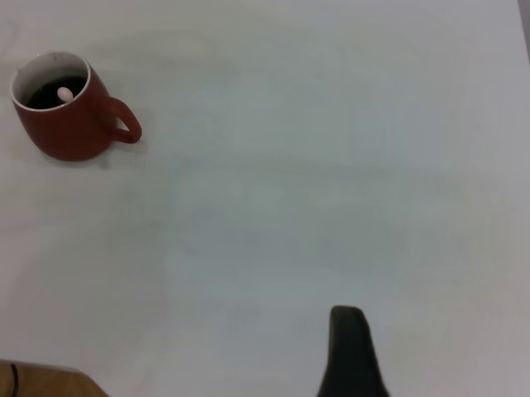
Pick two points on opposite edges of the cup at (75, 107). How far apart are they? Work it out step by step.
Physical size ≈ 10.2 cm
Opposite edges: (35, 144), (103, 82)
Apparent size = sqrt((103 - 35)^2 + (144 - 82)^2) = 92 px
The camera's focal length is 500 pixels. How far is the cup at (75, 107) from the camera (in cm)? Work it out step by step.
Depth = focal length * physical size / apparent size = 500 * 10.2 / 92 = 55.4 cm
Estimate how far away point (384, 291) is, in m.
0.49
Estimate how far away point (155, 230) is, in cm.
52.6
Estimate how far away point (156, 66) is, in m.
0.64
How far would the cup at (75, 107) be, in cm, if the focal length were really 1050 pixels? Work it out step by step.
Depth = focal length * physical size / apparent size = 1050 * 10.2 / 92 = 116.4 cm
